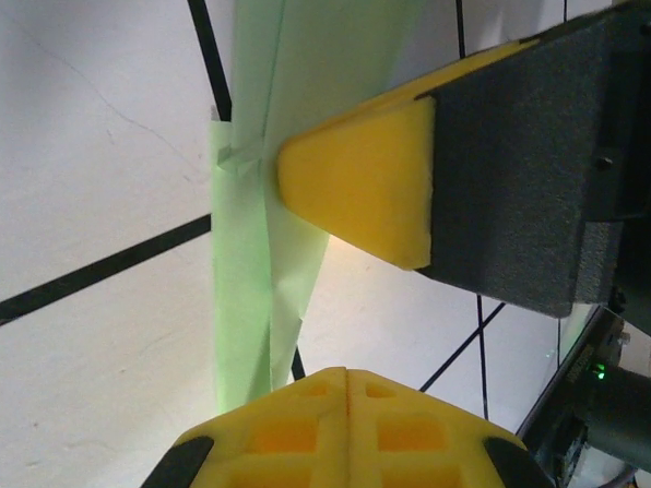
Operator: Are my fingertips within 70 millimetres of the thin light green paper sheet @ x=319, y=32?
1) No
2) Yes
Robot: 1) No
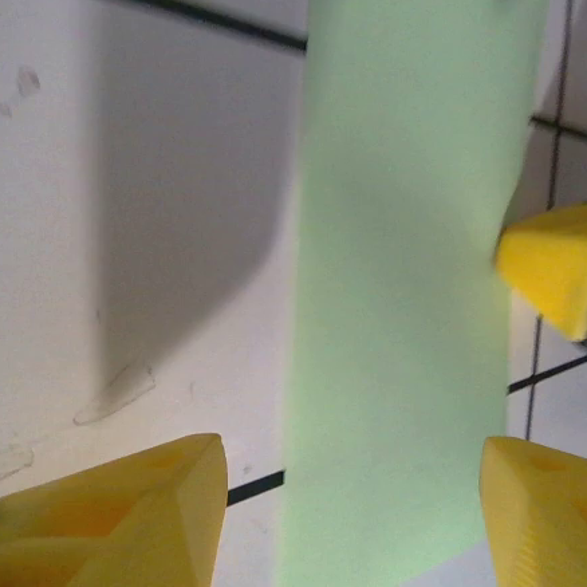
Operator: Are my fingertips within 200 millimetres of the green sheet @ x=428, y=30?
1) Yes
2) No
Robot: 1) Yes
